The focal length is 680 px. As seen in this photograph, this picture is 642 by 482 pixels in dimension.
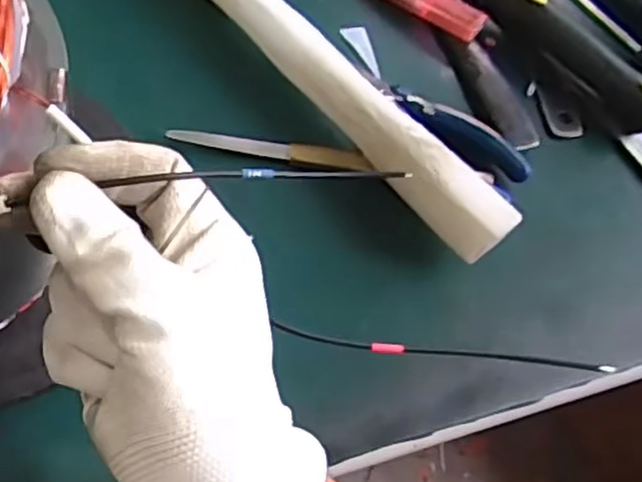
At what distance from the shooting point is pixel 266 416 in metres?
0.214

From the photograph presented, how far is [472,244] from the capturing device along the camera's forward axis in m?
0.382

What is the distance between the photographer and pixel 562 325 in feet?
1.377

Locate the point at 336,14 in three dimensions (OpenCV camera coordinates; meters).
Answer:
(0.004, -0.141, 0.464)

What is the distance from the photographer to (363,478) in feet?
3.627

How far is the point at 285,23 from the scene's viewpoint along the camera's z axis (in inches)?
16.28

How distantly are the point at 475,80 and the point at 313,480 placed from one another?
1.029ft

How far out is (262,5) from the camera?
41.9cm

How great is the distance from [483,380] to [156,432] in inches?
9.30

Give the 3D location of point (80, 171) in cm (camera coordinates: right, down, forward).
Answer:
(-7.3, -2.1, 19.8)

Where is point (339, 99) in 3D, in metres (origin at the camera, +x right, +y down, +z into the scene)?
(0.005, -0.077, 0.402)

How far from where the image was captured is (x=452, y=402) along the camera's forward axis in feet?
1.249

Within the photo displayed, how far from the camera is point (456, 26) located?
46.5 centimetres

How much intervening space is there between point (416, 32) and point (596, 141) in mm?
125

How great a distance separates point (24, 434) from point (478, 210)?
0.822 ft

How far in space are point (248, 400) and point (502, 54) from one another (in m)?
0.343

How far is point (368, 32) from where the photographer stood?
466 mm
